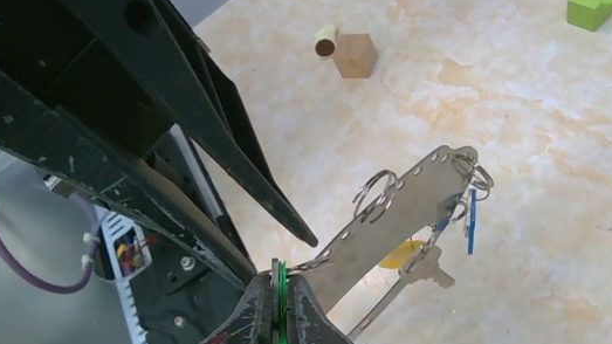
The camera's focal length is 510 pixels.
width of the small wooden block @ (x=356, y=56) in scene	4.1 centimetres.
